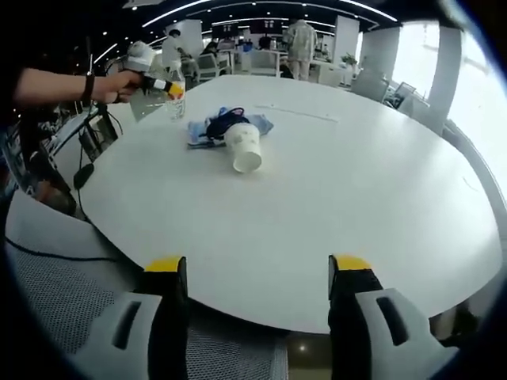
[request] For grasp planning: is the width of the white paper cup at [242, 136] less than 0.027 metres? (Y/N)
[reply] N.
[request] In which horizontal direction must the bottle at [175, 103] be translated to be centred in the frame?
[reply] right
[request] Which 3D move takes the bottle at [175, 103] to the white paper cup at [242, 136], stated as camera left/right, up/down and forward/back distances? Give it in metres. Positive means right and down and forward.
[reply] [0.187, 0.130, -0.072]
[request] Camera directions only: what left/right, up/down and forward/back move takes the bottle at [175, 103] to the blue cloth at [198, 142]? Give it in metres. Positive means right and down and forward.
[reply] [0.077, 0.116, 0.003]
